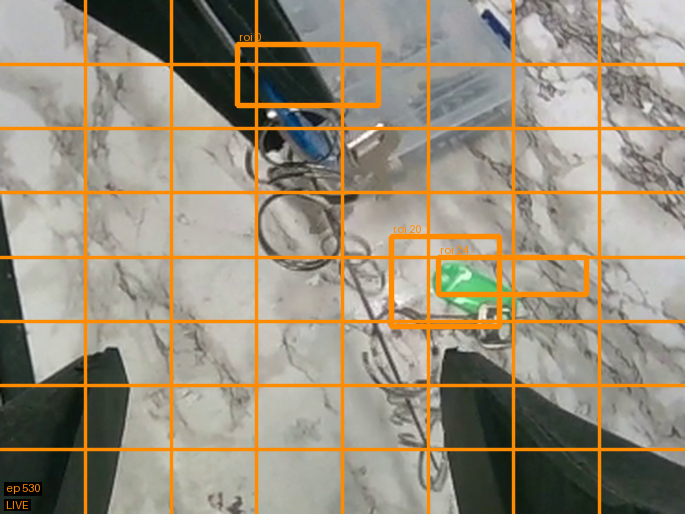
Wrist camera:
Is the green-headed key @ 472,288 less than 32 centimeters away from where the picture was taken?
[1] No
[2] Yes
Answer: 1
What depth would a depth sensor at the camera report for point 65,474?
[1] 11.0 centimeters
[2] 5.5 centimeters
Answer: 1
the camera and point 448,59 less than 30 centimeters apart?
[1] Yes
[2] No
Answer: 2
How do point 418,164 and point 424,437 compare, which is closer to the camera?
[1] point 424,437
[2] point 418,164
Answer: 1
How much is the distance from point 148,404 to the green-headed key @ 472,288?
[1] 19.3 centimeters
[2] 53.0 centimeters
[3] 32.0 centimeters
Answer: 1
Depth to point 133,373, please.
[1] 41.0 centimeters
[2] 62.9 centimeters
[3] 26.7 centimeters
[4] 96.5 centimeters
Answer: 1
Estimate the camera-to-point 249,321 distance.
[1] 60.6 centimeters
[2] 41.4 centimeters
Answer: 2
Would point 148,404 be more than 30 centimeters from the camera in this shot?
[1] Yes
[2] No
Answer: 1
